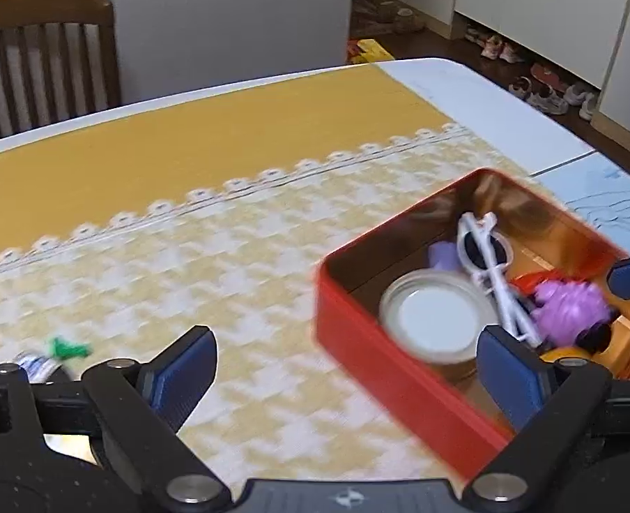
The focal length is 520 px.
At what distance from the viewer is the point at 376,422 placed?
0.304 meters

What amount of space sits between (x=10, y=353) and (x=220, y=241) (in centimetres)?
18.6

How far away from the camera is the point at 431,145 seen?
1.692 feet

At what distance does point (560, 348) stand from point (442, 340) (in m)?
0.079

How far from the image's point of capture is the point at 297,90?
0.586 m

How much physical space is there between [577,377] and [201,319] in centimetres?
29.4

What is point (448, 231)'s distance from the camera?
409mm

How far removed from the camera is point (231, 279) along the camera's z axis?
1.252 feet

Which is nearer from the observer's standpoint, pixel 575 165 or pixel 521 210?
pixel 521 210

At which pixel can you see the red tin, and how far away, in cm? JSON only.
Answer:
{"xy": [395, 373], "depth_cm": 27.6}

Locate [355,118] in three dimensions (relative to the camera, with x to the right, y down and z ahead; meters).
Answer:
(0.043, -0.148, 0.548)

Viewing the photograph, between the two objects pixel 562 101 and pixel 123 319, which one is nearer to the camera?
pixel 123 319

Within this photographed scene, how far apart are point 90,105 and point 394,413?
981 mm

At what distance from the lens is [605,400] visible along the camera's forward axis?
0.082m

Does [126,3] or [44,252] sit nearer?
[44,252]

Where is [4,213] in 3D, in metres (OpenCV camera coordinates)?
(-0.286, -0.033, 0.418)

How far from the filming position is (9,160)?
0.476m

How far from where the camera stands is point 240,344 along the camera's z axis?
34.2 cm
